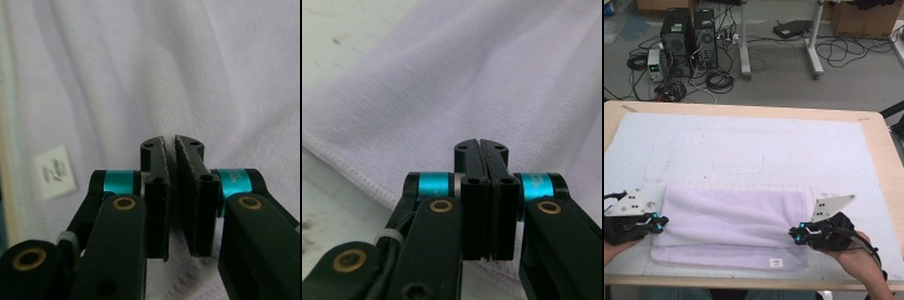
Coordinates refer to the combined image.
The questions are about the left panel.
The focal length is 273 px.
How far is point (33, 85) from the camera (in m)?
0.19
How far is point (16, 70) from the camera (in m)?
0.20
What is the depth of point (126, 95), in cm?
17.8
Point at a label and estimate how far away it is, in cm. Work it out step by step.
Pixel: (54, 170)
Edges: (37, 176), (70, 167)
Apparent size = sqrt((70 - 37)^2 + (176 - 167)^2) = 34 px
Physical size ≈ 2.0 cm
Distance = focal length * physical size / apparent size = 273 * 2.0 / 34 = 16.1 cm
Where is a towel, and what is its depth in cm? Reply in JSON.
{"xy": [264, 94], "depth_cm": 16.8}
